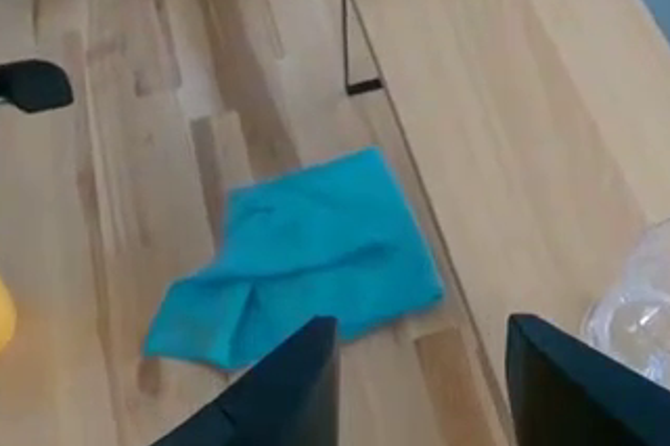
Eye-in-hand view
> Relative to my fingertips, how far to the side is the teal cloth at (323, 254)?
Measured left/right from the fingertips, the teal cloth at (323, 254) sits 4.6 centimetres left.
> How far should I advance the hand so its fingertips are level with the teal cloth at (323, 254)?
Looking down the gripper's axis, the fingertips are behind the teal cloth at (323, 254) by 40.0 centimetres.
